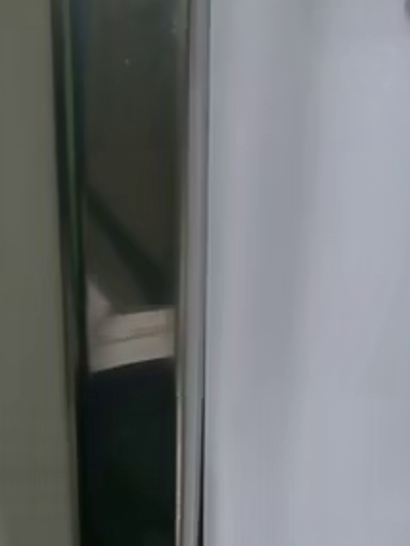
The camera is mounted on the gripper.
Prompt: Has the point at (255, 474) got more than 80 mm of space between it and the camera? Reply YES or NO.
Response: YES

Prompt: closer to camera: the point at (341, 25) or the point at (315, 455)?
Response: point at (341, 25)

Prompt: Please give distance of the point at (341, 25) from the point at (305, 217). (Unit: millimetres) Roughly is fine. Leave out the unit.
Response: 26

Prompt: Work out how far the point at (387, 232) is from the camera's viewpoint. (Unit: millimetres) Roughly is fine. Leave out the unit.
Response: 110

